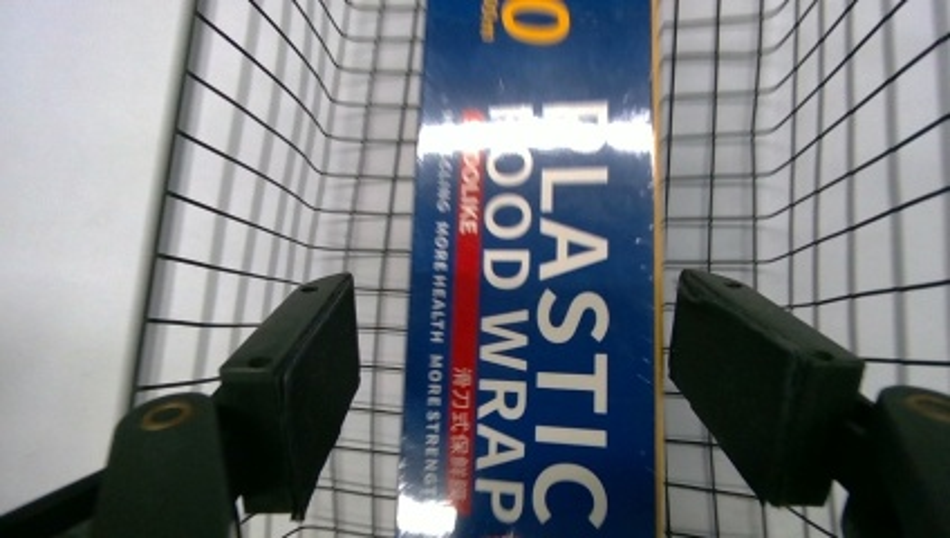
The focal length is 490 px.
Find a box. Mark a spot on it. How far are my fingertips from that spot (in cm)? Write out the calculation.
Where the fingertips would meet: at (512, 306), depth ≈ 11.2 cm
Box: at (529, 460), depth ≈ 9.5 cm
Ahead = object depth - fingertip depth = 9.5 - 11.2 = -1.7 cm
Right of the fingertips ≈ 0.2 cm
Down from the fingertips ≈ 2.9 cm
Straight-line distance = sqrt(ahead^2 + right^2 + down^2) = sqrt((-1.7)^2 + 0.2^2 + 2.9^2) = 3.4 cm
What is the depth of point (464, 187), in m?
0.105
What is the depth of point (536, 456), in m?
0.095
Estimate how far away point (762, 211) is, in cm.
14.6
